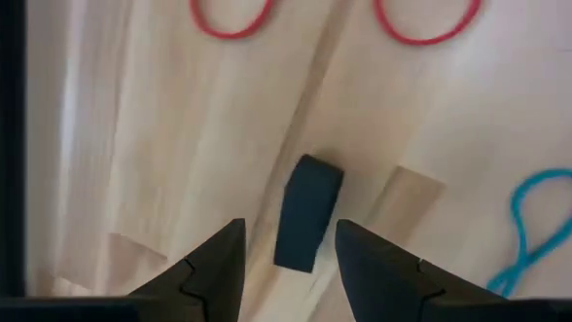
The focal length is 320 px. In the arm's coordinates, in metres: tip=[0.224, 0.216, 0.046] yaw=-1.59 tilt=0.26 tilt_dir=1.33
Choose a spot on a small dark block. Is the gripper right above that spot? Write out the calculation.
Small dark block: pixel (308, 211)
Spot straight below the gripper: (303, 205)
Error right in the picture ~ 0.002 m
Error up in the picture ~ -0.003 m
Picture right, in the arm's axes = (cos(yaw), sin(yaw)) = (cos(-1.59), sin(-1.59)) = (-0.019, -1.000)
Picture up, in the arm's axes = (-sin(yaw), cos(yaw)) = (1.000, -0.019)
Move = error right * picture right + error up * picture up = 0.002 * (-0.019, -1.000) + (-0.003) * (1.000, -0.019) = (-0.003, -0.002) m
Target = tip + move = (0.224, 0.216) + (-0.003, -0.002) = (0.221, 0.214) m
Distance to move = sqrt((-0.003)**2 + (-0.002)**2) = 0.004 m
Lined up (within 0.02 m)? 0.004 < 0.02, so yes
